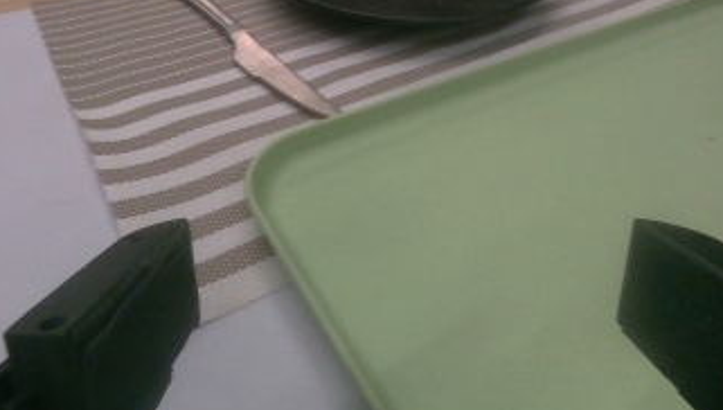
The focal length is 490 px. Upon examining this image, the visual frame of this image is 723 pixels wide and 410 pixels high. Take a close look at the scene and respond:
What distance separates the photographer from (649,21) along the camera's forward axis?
0.312 meters

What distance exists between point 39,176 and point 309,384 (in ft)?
0.510

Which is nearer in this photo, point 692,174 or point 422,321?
point 422,321

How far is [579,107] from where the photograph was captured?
0.833 feet

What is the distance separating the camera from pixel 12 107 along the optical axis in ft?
0.820

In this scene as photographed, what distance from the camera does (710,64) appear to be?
0.287 metres

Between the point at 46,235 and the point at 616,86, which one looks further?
the point at 616,86

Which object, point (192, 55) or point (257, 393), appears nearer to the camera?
point (257, 393)

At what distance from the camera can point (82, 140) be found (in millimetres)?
231

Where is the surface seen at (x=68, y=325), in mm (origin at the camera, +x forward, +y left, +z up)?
(60, 36, -15)

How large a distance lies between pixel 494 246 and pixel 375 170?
6.2 centimetres

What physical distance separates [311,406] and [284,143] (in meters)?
0.113

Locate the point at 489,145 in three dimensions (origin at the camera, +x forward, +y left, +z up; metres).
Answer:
(0.231, -0.060, 0.028)

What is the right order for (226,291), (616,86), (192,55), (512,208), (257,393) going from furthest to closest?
(192,55) > (616,86) > (512,208) > (226,291) > (257,393)

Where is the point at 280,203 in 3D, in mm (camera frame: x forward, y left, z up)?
(203, 34, 0)

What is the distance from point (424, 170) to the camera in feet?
0.719

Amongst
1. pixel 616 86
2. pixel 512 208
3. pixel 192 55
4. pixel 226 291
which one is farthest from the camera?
pixel 192 55

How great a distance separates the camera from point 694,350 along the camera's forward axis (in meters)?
0.077

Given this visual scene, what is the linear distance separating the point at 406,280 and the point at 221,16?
0.230m

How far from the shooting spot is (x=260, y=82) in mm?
269

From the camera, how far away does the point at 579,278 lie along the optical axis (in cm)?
18.2

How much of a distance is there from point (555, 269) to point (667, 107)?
0.448ft

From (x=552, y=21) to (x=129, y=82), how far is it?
0.264 metres
